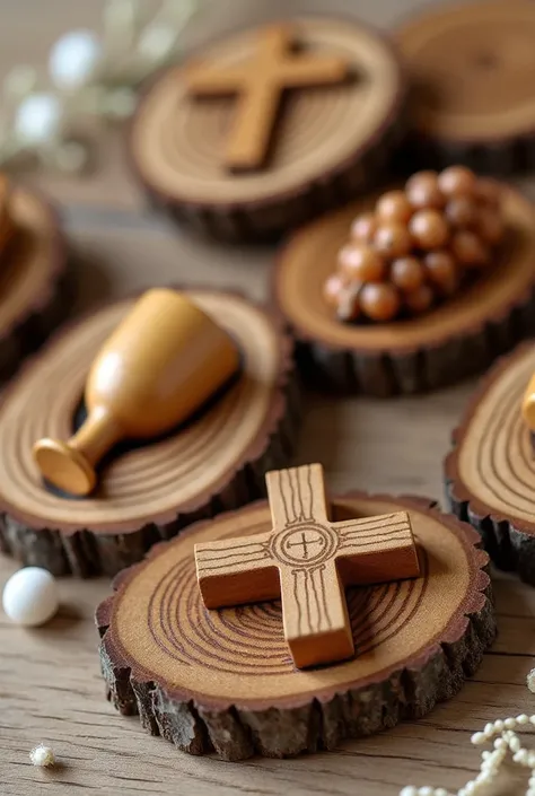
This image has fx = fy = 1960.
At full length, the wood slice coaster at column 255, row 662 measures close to 7.2 cm.
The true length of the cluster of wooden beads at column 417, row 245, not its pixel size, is 4.4 cm.
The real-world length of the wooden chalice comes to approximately 4.7 cm.
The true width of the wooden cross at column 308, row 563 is 4.0 cm.
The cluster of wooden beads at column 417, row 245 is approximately 2.6 cm in width.
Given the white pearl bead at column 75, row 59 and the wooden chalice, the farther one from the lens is the white pearl bead.
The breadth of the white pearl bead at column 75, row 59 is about 1.7 cm.
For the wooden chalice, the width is 2.3 cm.
